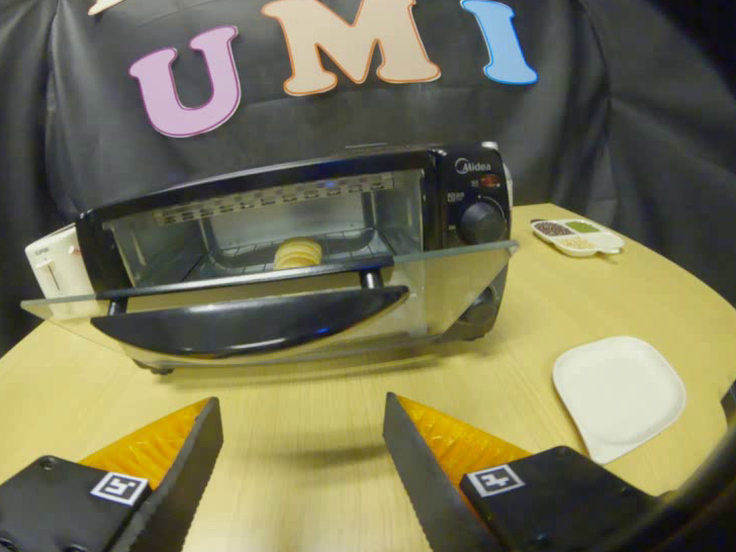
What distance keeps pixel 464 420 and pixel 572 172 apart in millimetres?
875

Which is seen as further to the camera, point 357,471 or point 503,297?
point 503,297

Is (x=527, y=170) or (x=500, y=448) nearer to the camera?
(x=500, y=448)

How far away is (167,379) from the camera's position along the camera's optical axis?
287 mm

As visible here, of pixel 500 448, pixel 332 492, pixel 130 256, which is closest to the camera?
pixel 500 448

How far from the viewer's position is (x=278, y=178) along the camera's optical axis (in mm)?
214

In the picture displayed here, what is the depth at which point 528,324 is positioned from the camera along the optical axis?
13.96 inches

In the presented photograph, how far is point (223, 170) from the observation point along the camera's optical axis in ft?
2.28

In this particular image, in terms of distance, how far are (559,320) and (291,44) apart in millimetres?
781

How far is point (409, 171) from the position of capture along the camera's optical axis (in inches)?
9.21

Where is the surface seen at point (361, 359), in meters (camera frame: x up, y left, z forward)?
(-0.094, 0.004, 0.317)

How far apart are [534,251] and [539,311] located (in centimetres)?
20.6

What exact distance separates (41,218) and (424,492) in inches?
42.82

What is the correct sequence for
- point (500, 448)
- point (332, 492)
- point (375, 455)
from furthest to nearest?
point (375, 455) > point (332, 492) > point (500, 448)

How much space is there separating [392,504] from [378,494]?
0.01m

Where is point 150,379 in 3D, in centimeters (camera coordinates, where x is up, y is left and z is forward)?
(-13.2, 22.9, 28.5)

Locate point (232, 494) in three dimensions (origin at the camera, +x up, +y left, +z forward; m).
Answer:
(-0.182, 0.087, 0.172)

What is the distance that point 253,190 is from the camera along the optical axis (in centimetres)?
21.4

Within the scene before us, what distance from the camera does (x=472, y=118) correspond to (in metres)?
0.69

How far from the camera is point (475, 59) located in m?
0.60

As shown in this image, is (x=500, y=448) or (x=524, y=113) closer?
(x=500, y=448)

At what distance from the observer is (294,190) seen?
225mm

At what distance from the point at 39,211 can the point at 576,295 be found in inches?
48.93
